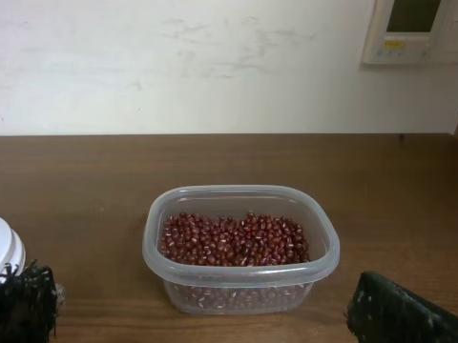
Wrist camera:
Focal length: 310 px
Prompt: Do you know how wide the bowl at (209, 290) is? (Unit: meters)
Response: ~0.153 meters.

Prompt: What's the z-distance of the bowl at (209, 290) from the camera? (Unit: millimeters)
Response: ~245 millimeters.

